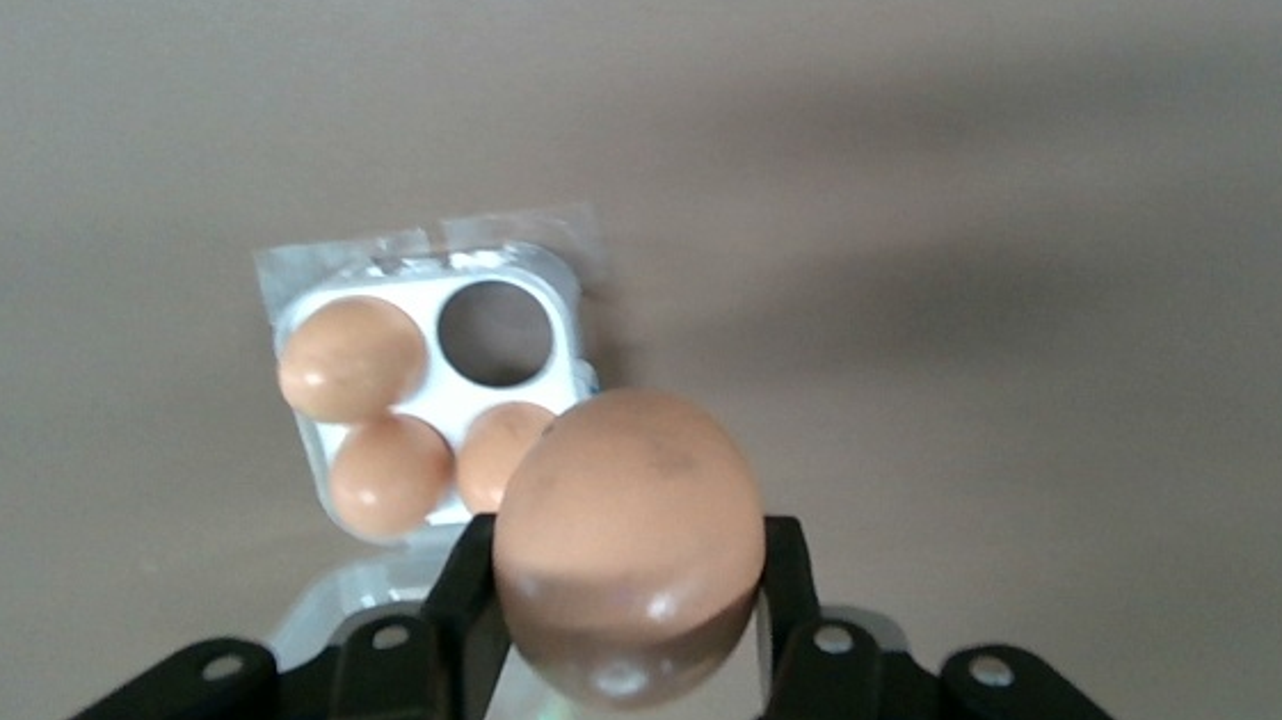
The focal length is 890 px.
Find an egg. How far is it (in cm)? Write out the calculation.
Location: (629, 526)
Edge pixels: (629, 392), (629, 707)
Size in the image = 707 - 392 = 315 px
Real size ≈ 5.0 cm
Depth = focal length × real size / size in the image = 890 × 5.0 / 315 = 14.1 cm
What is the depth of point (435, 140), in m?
0.32
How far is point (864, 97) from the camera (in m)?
0.31
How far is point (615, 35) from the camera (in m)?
0.30
